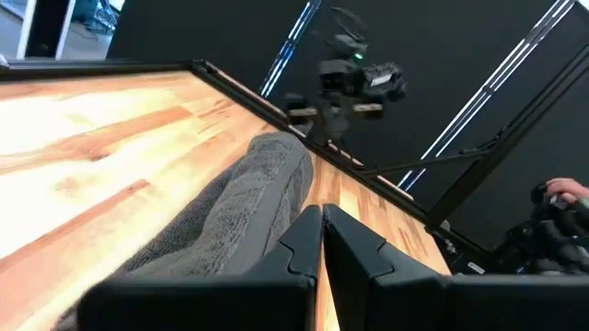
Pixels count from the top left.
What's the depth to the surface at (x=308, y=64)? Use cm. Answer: 154.0 centimeters
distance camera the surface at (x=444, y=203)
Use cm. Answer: 79.8 centimeters
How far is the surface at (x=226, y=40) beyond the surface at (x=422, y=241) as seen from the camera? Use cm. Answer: 85.8 centimeters
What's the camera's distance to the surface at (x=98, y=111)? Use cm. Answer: 40.9 centimeters
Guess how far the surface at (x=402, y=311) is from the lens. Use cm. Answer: 4.6 centimeters
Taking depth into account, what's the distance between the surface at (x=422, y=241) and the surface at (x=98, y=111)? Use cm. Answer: 71.1 centimeters
